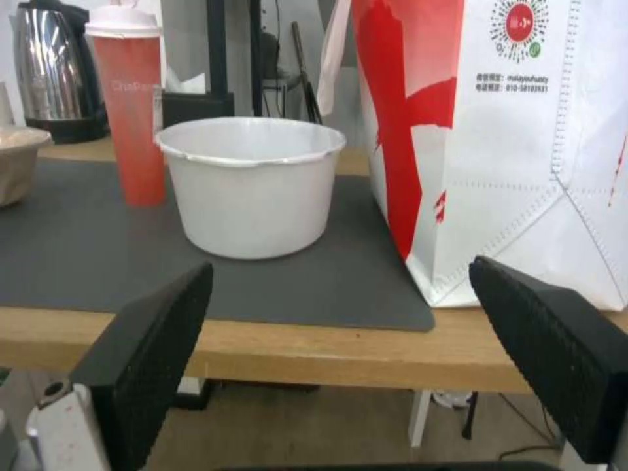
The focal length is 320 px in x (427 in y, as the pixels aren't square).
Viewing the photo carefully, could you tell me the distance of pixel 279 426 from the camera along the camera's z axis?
119.7 centimetres

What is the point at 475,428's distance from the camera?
1.276m

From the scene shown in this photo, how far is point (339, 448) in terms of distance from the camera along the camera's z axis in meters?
1.158

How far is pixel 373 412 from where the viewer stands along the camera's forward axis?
129.0 cm

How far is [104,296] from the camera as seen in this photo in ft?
0.970

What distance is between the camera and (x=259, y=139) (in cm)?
51.7

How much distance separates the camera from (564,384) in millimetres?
81

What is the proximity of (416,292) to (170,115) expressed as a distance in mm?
656

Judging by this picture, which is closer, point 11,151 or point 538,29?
point 538,29

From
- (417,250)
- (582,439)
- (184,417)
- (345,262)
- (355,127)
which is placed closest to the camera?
(582,439)

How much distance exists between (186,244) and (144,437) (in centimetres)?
32.7

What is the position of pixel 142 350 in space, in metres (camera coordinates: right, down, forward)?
(-0.042, 0.021, 0.077)

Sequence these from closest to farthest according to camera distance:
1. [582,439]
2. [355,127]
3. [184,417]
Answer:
[582,439], [184,417], [355,127]

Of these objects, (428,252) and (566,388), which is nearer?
(566,388)

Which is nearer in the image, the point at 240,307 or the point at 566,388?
the point at 566,388

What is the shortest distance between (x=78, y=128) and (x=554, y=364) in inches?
37.54

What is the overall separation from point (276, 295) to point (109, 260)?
0.628 ft

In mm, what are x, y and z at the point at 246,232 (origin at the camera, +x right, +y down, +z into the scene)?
(-74, -3, 340)

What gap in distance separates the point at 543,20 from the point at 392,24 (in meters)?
0.120

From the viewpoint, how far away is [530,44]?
255mm

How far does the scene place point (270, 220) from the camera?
337 mm

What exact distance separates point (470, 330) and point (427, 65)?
7.13 inches

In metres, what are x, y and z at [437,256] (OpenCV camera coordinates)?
(0.116, 0.015, 0.299)
